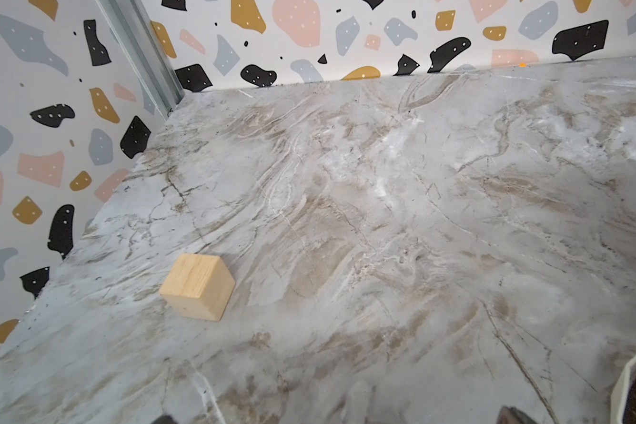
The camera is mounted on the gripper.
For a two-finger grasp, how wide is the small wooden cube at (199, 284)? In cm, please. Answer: 4.0 cm
